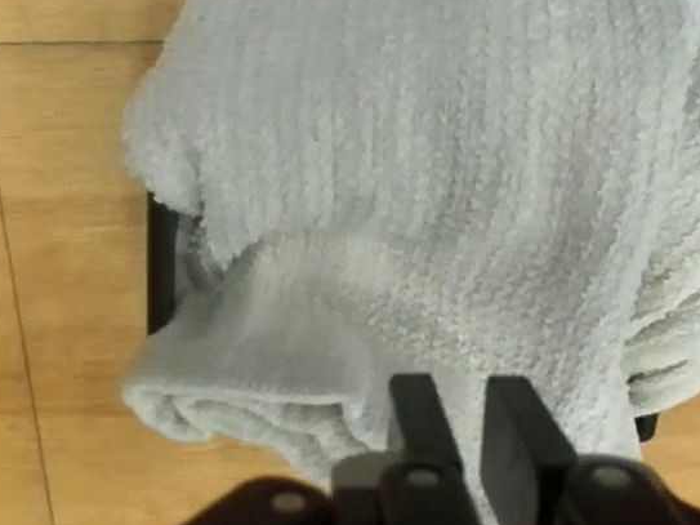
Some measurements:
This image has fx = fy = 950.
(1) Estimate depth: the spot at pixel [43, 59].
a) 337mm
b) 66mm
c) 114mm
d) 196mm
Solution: a
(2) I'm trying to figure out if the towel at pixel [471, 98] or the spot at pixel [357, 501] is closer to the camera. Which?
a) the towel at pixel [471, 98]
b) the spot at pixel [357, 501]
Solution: b
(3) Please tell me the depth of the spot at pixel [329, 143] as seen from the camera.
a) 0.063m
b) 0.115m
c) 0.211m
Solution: c
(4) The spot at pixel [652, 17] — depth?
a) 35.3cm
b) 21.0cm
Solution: b
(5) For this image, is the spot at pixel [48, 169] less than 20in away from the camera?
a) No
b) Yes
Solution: b
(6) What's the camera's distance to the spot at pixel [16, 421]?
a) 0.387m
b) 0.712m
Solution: a
